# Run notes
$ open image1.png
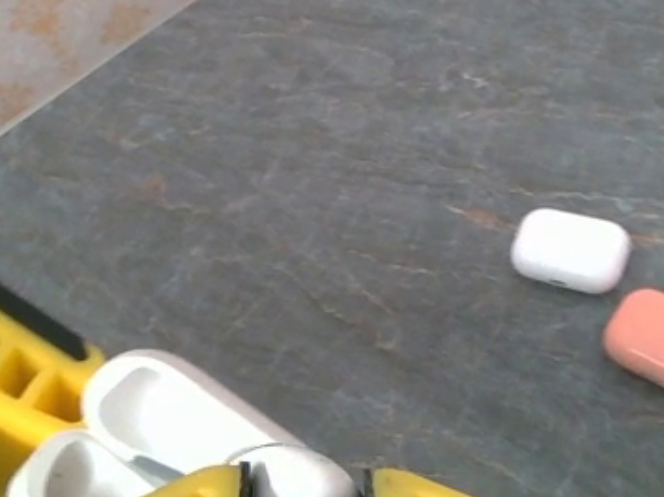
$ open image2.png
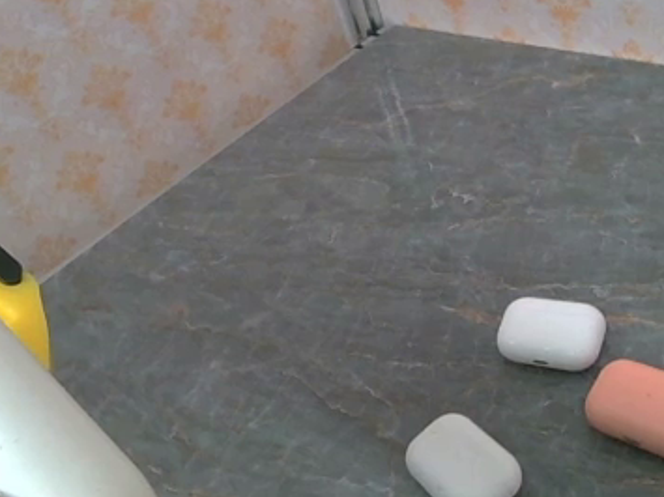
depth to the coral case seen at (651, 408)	36.7 centimeters
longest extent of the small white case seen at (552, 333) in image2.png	5.9 centimeters
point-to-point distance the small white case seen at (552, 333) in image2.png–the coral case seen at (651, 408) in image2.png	7.1 centimeters
